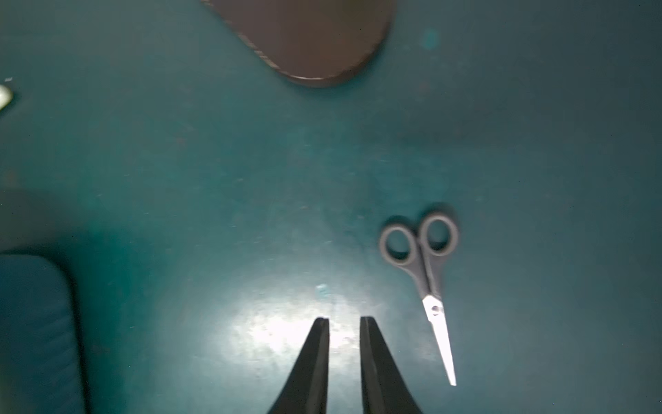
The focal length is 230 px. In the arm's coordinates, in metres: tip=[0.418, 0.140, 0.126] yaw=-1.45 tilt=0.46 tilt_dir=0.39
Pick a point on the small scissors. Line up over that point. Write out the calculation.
Small scissors: at (424, 262)
Spot straight below the gripper: (349, 263)
Error right in the picture ≈ 0.063 m
Error up in the picture ≈ 0.004 m
Picture right, in the arm's axes = (cos(yaw), sin(yaw)) = (cos(-1.45), sin(-1.45)) = (0.121, -0.993)
Picture up, in the arm's axes = (-sin(yaw), cos(yaw)) = (0.993, 0.121)
Move = error right × picture right + error up × picture up = 0.063 × (0.121, -0.993) + 0.004 × (0.993, 0.121) = (0.012, -0.062) m
New position = tip + move = (0.418, 0.140) + (0.012, -0.062) = (0.430, 0.078) m
Distance to move = √(0.012² + (-0.062)²) = 0.063 m
Lined up before moving (within 0.02 m)? 0.063 ≥ 0.02, so no
